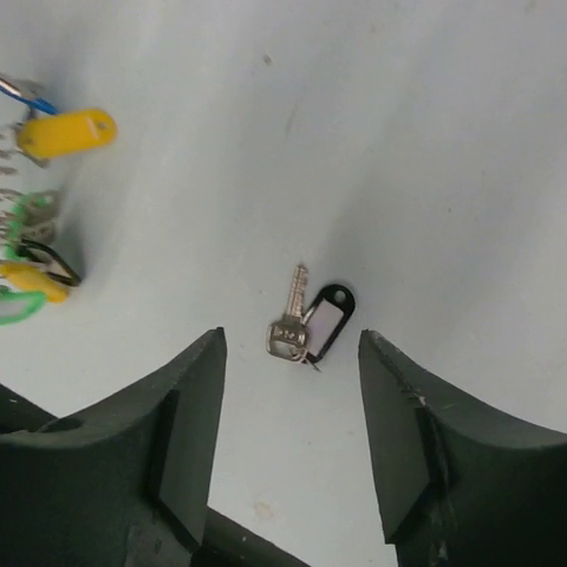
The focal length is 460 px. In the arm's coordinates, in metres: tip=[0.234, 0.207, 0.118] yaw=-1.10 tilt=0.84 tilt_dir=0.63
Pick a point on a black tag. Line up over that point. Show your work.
Black tag: at (308, 321)
Spot straight below the gripper: (331, 304)
Error right in the picture ≈ -0.013 m
Error up in the picture ≈ -0.010 m
Picture right, in the arm's axes = (cos(yaw), sin(yaw)) = (cos(-1.10), sin(-1.10)) = (0.454, -0.891)
Picture up, in the arm's axes = (-sin(yaw), cos(yaw)) = (0.891, 0.454)
Move = error right × picture right + error up × picture up = -0.013 × (0.454, -0.891) + (-0.010) × (0.891, 0.454) = (-0.015, 0.007) m
New position = tip + move = (0.234, 0.207) + (-0.015, 0.007) = (0.219, 0.214) m
Distance to move = √((-0.015)² + 0.007²) = 0.017 m
Lined up before the move (within 0.02 m)? 0.017 < 0.02, so yes
